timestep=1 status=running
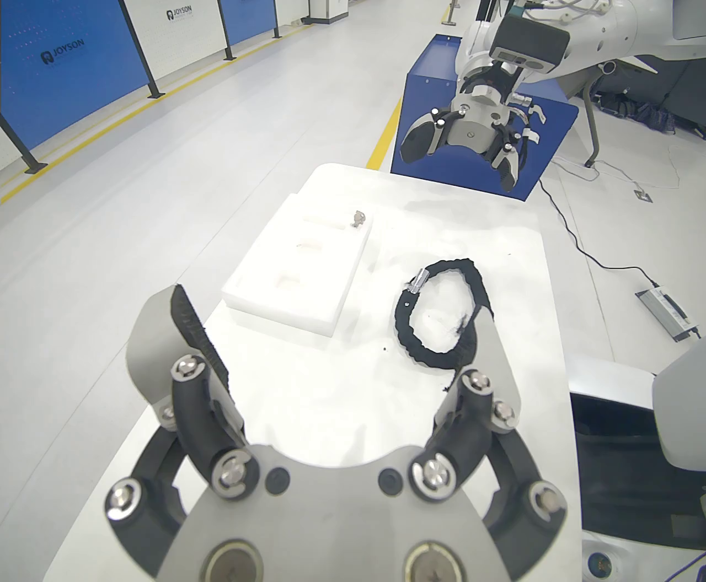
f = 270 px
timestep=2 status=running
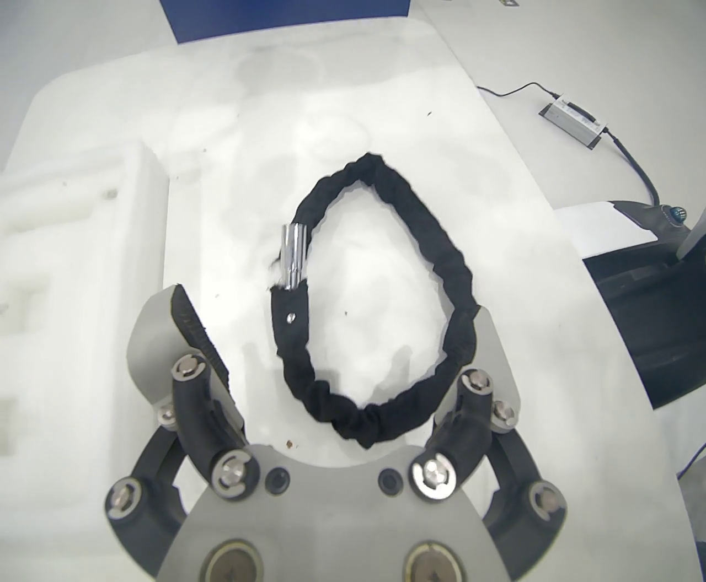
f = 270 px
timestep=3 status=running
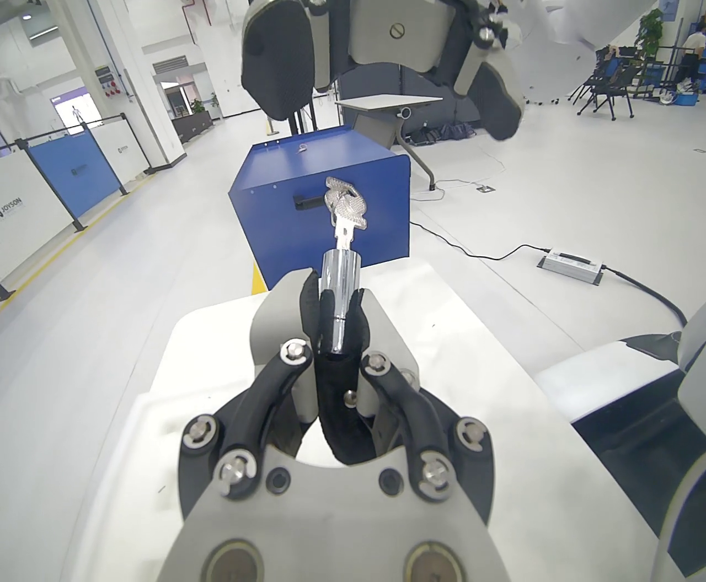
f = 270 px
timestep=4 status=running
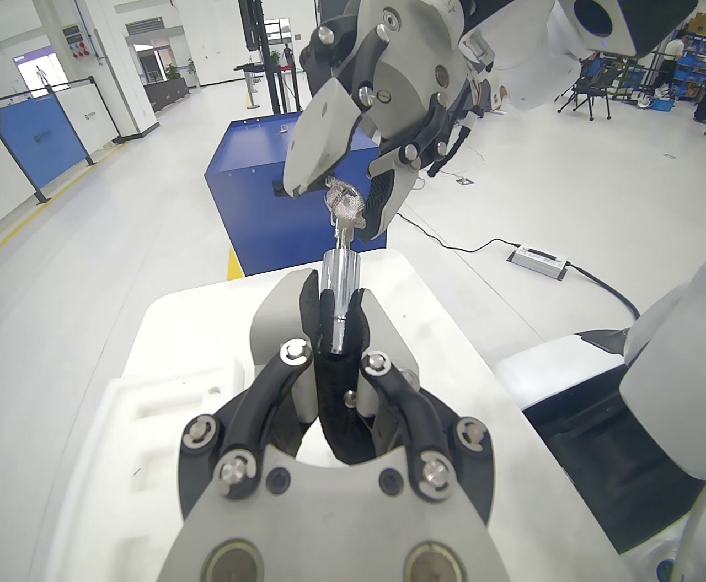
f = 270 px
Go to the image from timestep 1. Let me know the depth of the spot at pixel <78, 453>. 33.8 in, roughly.
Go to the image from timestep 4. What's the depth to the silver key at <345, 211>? It's about 5.3 in away.
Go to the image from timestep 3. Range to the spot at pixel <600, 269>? I'd estimate 49.4 in.
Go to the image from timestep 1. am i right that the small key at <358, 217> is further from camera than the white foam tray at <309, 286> yes
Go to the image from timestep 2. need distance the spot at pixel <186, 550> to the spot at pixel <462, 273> About 8.3 in, straight-line.
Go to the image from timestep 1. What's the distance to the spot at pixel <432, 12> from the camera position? Around 210.3 in.
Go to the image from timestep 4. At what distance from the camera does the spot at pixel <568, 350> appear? The spot at pixel <568, 350> sits about 27.6 in away.
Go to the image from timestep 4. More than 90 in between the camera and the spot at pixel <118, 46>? yes
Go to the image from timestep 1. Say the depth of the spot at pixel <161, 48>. I'd estimate 101.1 in.
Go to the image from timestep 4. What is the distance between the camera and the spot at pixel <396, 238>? I'd say 70.1 in.
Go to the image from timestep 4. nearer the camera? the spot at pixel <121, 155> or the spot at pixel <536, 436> The spot at pixel <536, 436> is closer.
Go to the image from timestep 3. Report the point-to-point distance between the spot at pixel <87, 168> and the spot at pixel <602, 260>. About 230.2 in apart.
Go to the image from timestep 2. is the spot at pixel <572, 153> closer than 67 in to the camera yes
